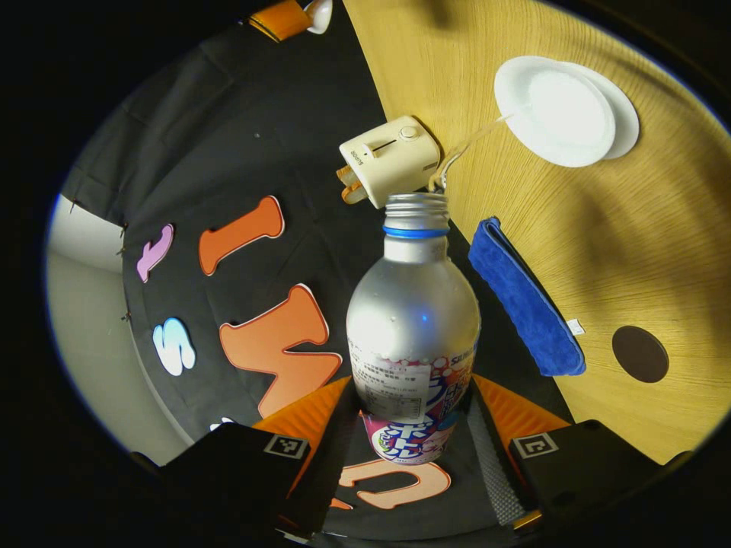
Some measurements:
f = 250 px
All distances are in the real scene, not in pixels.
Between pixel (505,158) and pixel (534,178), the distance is 5 cm.
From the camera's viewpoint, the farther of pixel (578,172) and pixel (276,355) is pixel (276,355).
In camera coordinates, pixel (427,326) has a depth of 8 cm.
